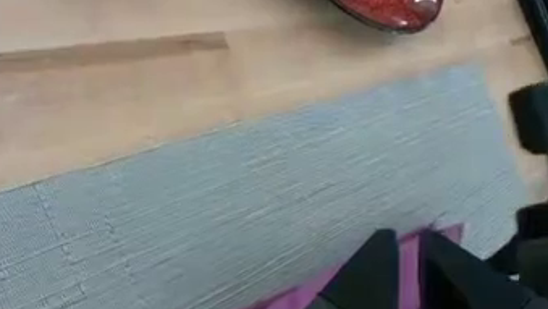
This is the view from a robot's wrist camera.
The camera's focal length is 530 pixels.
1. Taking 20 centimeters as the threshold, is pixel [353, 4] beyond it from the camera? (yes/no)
yes
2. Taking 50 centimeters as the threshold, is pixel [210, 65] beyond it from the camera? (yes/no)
no
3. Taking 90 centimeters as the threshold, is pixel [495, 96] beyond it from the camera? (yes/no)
no
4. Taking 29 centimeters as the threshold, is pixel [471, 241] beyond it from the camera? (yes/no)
yes
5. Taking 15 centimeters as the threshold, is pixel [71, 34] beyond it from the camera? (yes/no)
yes
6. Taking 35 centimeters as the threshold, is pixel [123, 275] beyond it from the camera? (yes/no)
no
